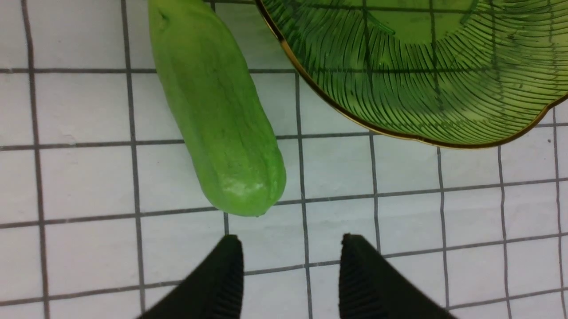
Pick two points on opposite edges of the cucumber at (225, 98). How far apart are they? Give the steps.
True span ≈ 4.3 cm
Edge pixels: (175, 119), (255, 87)
Apparent span = √((255 − 175)² + (119 − 87)²) = 86 px
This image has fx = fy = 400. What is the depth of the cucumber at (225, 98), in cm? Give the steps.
Distance = focal length × true span / apparent span = 400 × 4.3 / 86 = 20.0 cm
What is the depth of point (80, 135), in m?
0.214
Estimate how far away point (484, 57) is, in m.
0.277
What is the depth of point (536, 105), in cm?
25.1
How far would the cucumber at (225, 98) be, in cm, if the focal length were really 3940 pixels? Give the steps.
Distance = focal length × true span / apparent span = 3940 × 4.3 / 86 = 197.0 cm
